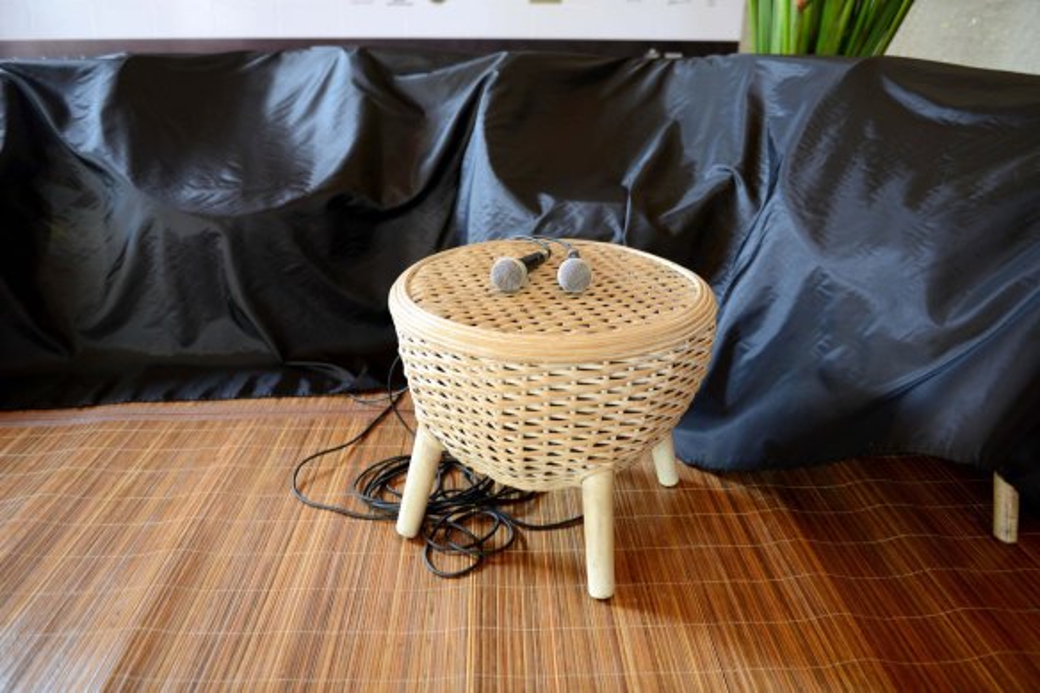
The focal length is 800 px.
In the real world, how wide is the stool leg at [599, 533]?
0.039 meters
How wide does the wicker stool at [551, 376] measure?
0.475 meters
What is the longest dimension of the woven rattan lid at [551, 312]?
0.439 meters
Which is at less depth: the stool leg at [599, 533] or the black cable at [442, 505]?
The stool leg
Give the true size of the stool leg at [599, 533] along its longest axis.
0.171 meters
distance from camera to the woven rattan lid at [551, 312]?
1.074 meters
